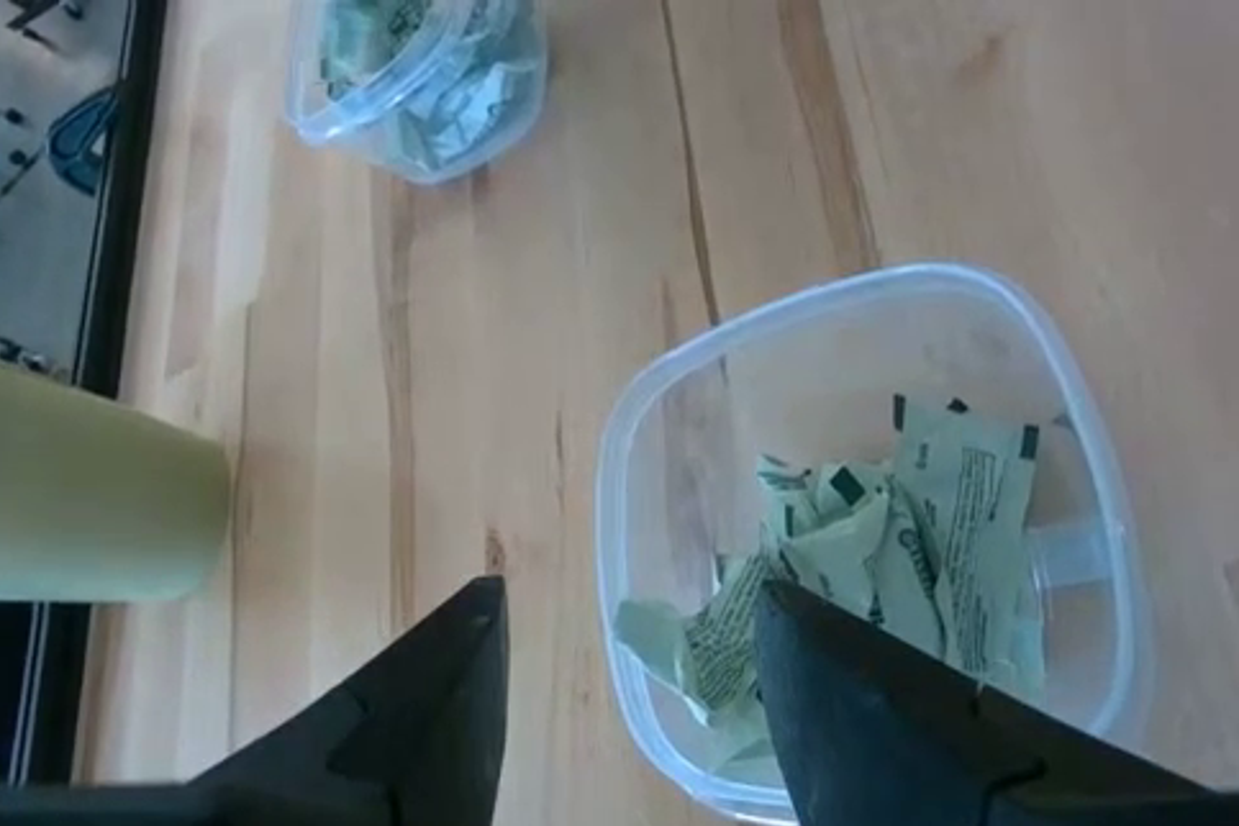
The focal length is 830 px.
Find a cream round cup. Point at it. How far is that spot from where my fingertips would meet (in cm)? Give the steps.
Where the fingertips would meet: pixel (636, 615), depth ≈ 11.0 cm
Cream round cup: pixel (24, 480), depth ≈ 29.2 cm
Forward = object depth - fingertip depth = 29.2 - 11.0 = 18.2 cm
Right of the fingertips ≈ -20.0 cm
Down from the fingertips ≈ -1.5 cm
Distance = sqrt(forward^2 + right^2 + down^2) = sqrt(18.2^2 + (-20.0)^2 + (-1.5)^2) = 27.1 cm
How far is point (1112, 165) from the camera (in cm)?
17.1
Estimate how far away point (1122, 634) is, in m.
0.15
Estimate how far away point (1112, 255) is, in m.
0.17
